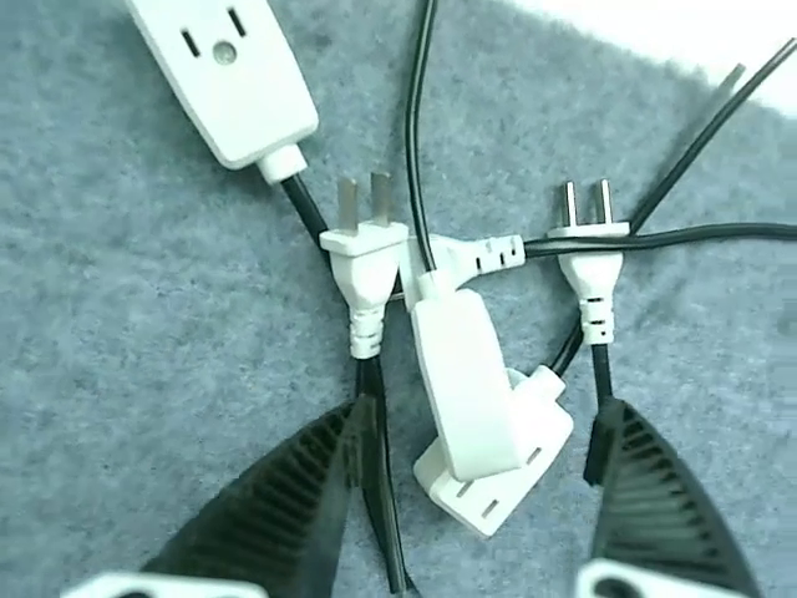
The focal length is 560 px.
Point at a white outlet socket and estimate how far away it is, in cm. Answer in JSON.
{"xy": [231, 75], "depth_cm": 13.9}
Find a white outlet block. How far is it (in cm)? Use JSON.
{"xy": [480, 412], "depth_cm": 15.3}
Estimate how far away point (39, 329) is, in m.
0.161
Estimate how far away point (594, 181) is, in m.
0.193
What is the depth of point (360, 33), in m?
0.165
